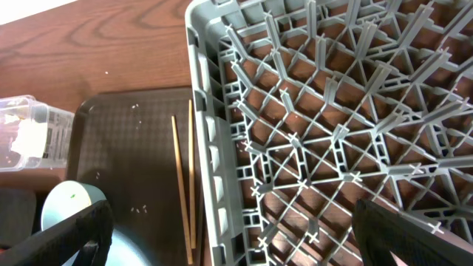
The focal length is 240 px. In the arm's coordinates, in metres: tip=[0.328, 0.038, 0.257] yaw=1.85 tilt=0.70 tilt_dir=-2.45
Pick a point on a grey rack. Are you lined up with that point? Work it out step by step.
Grey rack: at (366, 32)
Where the gripper would land if lowered straight down: (294, 193)
Offset right in the image ~ 0.096 m
Offset up in the image ~ 0.182 m
Image right, in the arm's axes = (cos(yaw), sin(yaw)) = (cos(1.85), sin(1.85)) = (-0.276, 0.961)
Image up, in the arm's axes = (-sin(yaw), cos(yaw)) = (-0.961, -0.276)
Move = offset right * image right + offset up * image up = 0.096 * (-0.276, 0.961) + 0.182 * (-0.961, -0.276) = (-0.201, 0.042) m
New position = tip + move = (0.328, 0.038) + (-0.201, 0.042) = (0.127, 0.080) m
Length of the move = sqrt((-0.201)**2 + 0.042**2) = 0.205 m
Lined up (within 0.02 m)? 0.205 >= 0.02, so no
